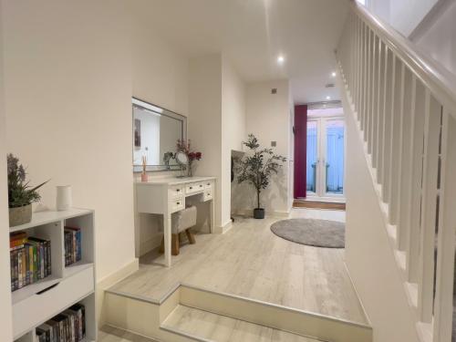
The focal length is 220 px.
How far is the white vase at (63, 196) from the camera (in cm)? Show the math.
Edges: (64, 185), (64, 210)
True span ≈ 15.2 cm
Span in the image = 210 − 185 = 25 px
Depth = focal length × true span / span in the image = 220 × 15.2 / 25 = 133.8 cm
